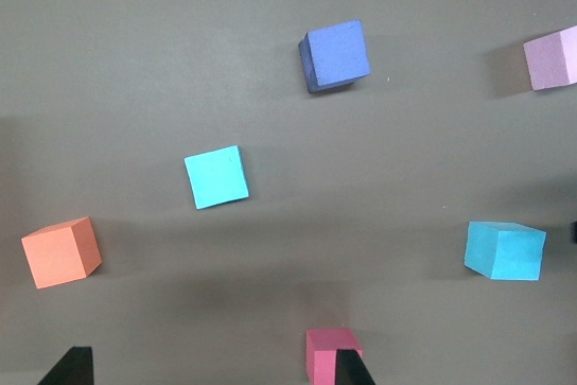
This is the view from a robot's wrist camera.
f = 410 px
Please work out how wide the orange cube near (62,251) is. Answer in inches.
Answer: Best guess: 3 inches.
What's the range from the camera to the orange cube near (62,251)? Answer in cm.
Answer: The orange cube near (62,251) sits about 47 centimetres away.
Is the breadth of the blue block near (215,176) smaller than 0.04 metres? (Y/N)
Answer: N
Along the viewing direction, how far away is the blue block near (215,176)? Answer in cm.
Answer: About 46 centimetres.
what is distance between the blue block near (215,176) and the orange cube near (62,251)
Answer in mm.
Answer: Estimated: 195 millimetres.
